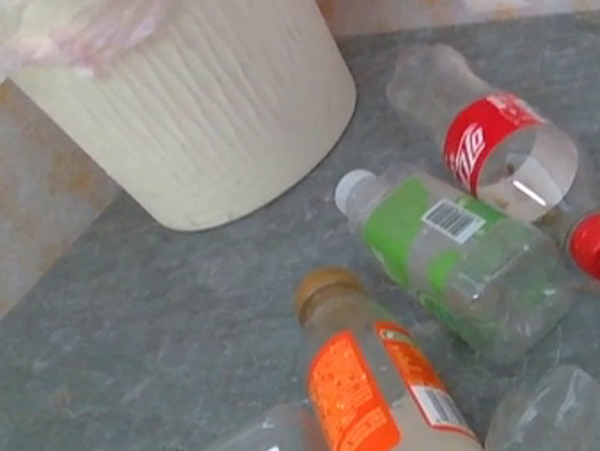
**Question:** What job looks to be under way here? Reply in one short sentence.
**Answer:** It looks like empty plastic bottles are being cleared up, perhaps into the bin.

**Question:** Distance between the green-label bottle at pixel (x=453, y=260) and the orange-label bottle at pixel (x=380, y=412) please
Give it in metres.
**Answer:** ~0.083 meters

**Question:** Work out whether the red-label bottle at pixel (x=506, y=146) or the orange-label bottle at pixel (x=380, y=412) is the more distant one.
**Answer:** The red-label bottle, I'd say.

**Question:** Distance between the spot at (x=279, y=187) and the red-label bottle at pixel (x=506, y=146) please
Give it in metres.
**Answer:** That's roughly 0.226 meters.

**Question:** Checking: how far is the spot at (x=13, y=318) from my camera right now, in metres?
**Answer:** Its depth is about 0.643 meters.

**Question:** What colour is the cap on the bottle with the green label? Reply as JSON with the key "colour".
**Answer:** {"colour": "white"}

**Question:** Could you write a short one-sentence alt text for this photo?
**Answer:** Several plastic bottles lie on a grey surface near a cream-coloured bin.

